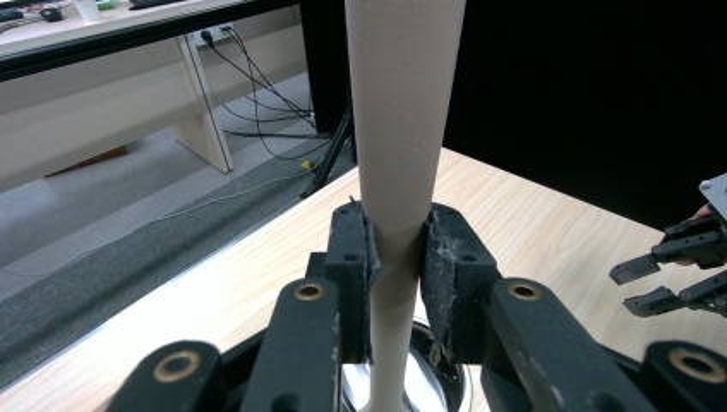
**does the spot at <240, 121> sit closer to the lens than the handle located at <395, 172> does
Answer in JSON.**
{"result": false}

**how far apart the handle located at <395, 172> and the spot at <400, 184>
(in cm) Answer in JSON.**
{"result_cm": 0.4}

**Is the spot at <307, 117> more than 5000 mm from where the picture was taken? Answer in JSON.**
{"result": false}

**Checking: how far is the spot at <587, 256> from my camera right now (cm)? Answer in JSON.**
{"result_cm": 49.3}

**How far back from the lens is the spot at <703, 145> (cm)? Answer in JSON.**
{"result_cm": 84.7}

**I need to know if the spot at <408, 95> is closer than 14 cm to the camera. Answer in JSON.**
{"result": true}

